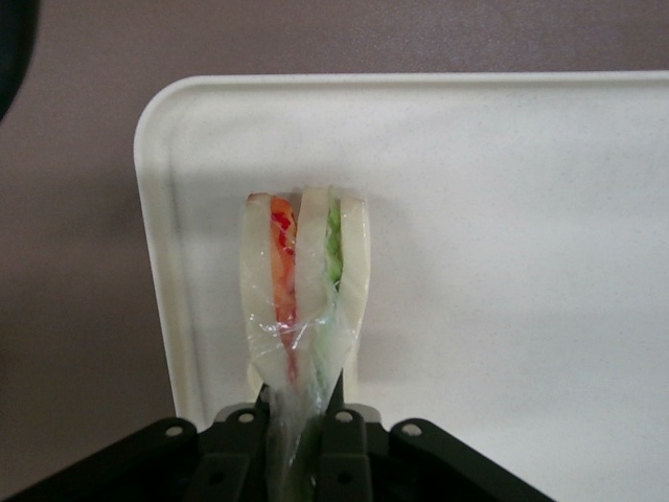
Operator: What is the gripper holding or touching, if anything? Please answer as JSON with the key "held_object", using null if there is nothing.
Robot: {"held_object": "wrapped sandwich"}
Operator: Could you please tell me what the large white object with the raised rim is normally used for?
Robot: It is a tray, normally used for carrying or serving food and other items.
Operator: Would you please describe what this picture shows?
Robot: A black gripper holds a sandwich in clear plastic wrap over a white tray on a brownish surface.
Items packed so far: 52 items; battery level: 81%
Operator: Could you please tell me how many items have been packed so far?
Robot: So far, 52 items have been packed.
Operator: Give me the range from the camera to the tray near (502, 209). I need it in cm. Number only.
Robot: 18.7
